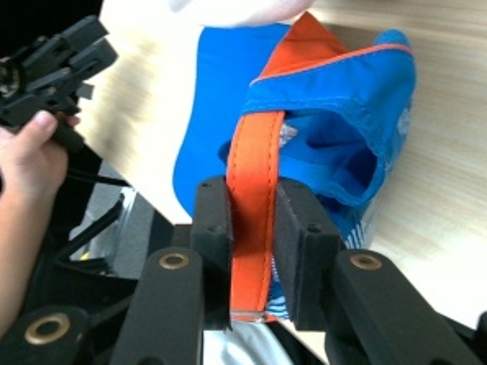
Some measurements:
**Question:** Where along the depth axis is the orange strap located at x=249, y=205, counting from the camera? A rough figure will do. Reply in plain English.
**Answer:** It's about 4 inches away.

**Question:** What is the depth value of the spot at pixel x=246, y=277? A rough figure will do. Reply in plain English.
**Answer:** The camera is 5 inches from the spot at pixel x=246, y=277.

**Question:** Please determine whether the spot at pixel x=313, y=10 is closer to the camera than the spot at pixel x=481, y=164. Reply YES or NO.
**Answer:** NO

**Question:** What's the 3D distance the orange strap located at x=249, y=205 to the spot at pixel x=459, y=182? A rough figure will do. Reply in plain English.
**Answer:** ~6 inches

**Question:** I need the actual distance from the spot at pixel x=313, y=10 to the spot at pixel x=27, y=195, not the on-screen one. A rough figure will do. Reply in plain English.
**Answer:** Around 13 inches.

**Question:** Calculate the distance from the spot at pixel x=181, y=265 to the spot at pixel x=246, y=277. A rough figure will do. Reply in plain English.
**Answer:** Looks like 2 inches.

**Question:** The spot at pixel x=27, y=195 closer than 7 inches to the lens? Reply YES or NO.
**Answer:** NO

